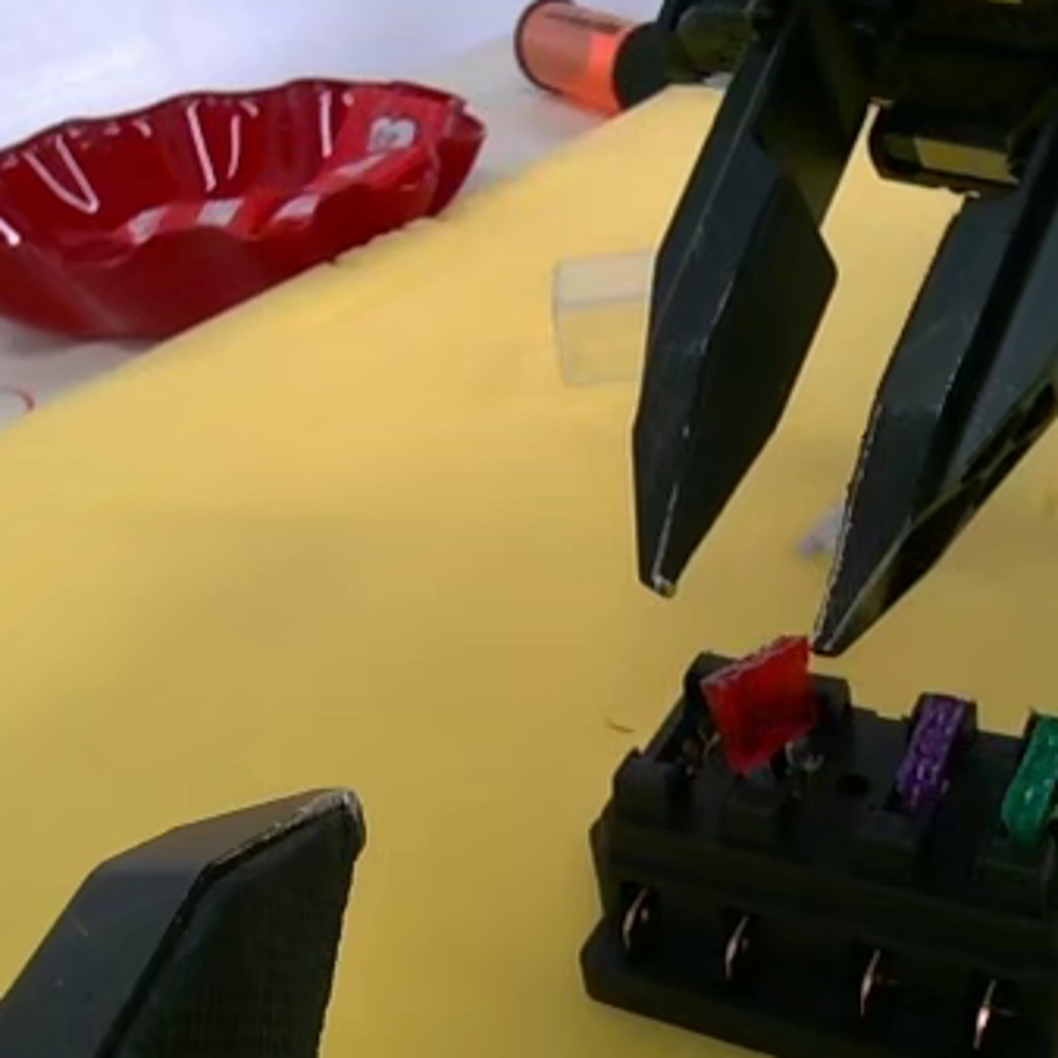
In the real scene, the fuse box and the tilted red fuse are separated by 3cm, point to point.
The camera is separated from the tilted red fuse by 16cm.
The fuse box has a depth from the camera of 15cm.
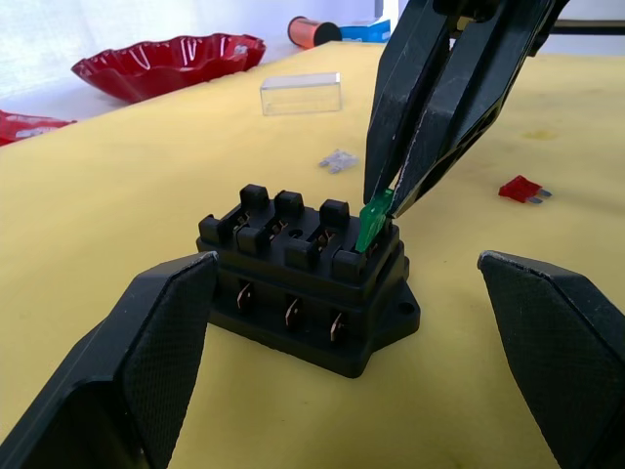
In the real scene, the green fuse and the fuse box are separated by 3cm, point to point.
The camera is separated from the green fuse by 11cm.
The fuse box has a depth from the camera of 12cm.
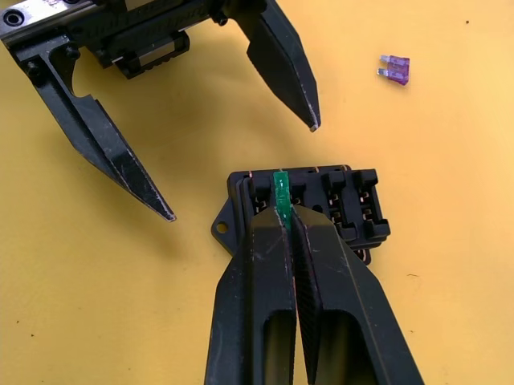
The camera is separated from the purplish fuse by 18cm.
